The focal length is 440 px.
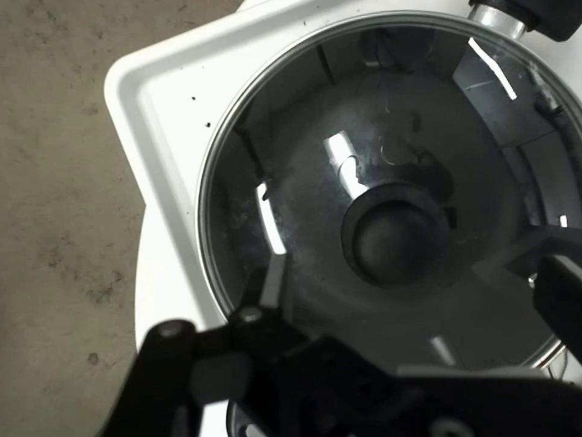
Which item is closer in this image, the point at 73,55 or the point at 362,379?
the point at 362,379

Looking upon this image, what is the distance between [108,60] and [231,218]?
3.377ft

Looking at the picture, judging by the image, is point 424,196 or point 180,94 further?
point 180,94

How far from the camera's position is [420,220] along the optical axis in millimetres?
221

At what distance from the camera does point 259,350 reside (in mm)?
104

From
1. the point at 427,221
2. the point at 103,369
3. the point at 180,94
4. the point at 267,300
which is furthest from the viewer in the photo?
the point at 103,369

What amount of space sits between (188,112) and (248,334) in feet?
1.050

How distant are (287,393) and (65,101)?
4.257ft

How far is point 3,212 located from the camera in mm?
1304

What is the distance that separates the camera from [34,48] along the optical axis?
119.3 cm

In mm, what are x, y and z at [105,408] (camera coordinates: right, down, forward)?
(-549, 567, 1382)

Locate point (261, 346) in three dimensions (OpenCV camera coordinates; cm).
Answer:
(-0.7, 3.0, 10.5)

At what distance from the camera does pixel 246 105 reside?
0.931 feet

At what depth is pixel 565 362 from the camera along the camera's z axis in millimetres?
373

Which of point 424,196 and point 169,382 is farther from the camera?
point 424,196

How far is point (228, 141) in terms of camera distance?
0.291 metres

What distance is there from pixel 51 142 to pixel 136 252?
1.188 feet

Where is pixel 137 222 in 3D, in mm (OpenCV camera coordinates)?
(-411, 11, 1240)

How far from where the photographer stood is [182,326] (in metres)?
0.111

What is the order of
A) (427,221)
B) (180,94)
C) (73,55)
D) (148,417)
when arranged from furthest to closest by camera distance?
(73,55)
(180,94)
(427,221)
(148,417)

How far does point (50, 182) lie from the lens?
1.261 m

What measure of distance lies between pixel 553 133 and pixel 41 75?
4.192 ft

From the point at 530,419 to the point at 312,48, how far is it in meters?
0.234
